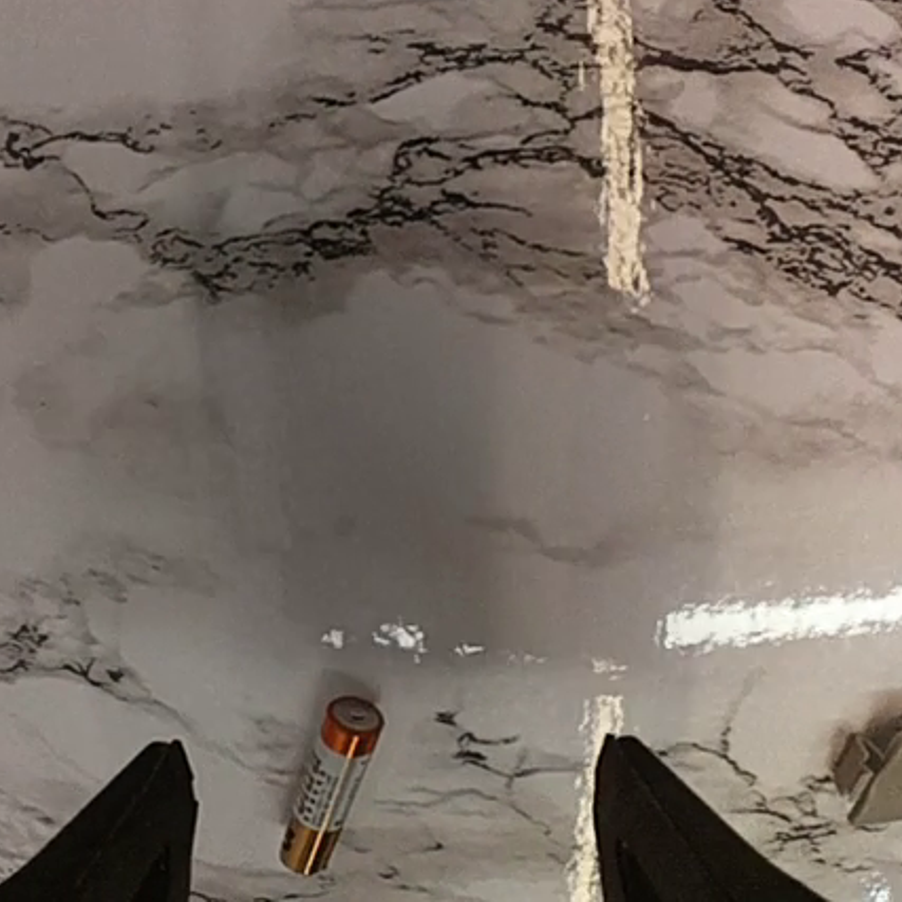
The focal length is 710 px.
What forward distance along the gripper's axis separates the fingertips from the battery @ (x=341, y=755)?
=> 1.7 centimetres
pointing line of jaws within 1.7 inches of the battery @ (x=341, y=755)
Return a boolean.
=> true
